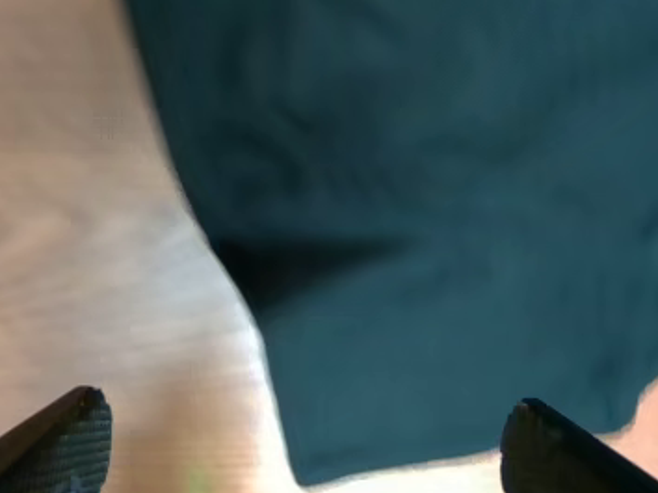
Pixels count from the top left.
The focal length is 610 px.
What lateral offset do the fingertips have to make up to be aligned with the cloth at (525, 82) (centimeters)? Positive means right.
7.4
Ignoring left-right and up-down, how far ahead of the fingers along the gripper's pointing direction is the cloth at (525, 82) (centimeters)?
13.4
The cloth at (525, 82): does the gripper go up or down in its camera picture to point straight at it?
up
